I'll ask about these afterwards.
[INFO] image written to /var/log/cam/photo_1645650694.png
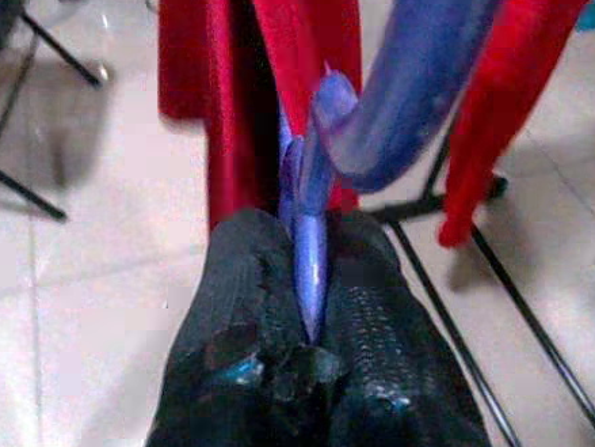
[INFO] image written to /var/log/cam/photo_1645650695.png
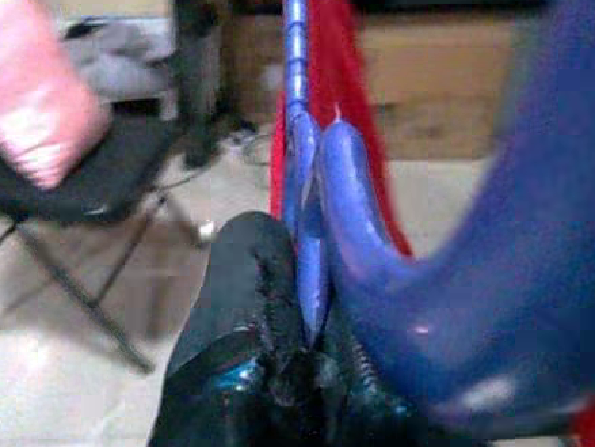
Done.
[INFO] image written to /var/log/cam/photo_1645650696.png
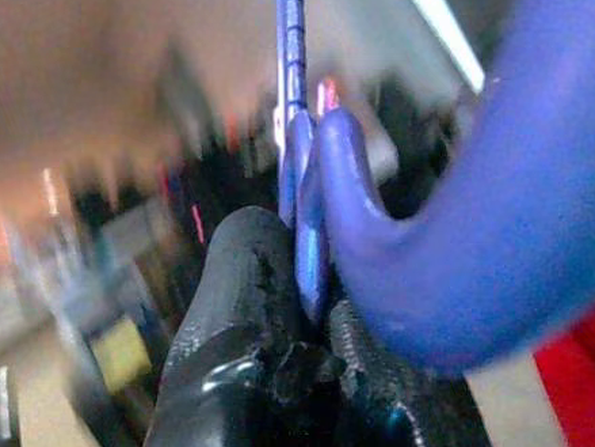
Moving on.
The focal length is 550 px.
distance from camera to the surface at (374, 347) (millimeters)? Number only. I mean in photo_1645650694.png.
63

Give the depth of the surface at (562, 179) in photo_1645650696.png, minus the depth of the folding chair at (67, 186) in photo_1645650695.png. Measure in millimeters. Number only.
-851

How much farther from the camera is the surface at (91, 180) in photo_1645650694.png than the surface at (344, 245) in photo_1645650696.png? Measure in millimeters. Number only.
998

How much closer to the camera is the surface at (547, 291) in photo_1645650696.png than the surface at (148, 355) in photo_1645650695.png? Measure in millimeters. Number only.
1017

